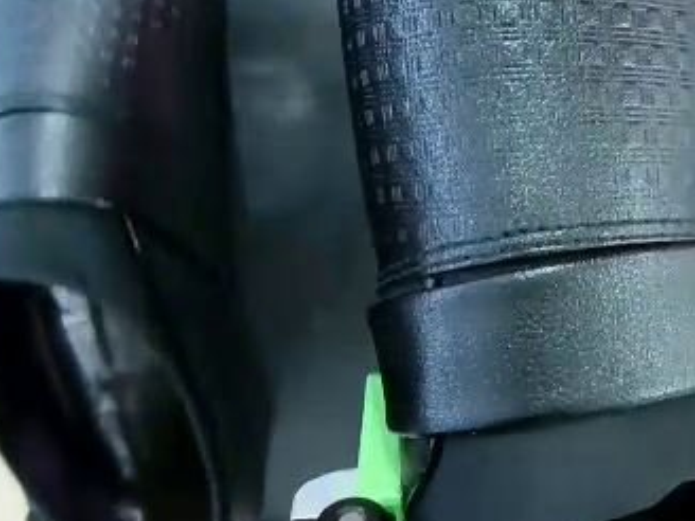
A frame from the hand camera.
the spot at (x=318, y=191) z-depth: 23.9 cm
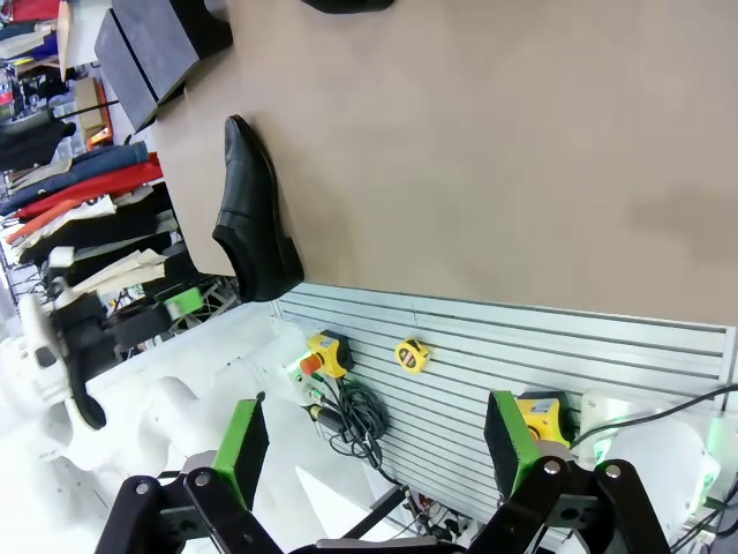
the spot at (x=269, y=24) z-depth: 45.3 cm
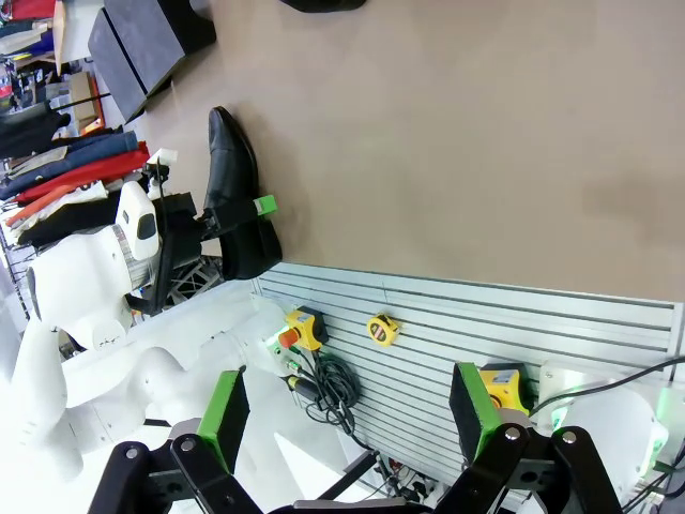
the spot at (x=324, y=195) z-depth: 48.9 cm
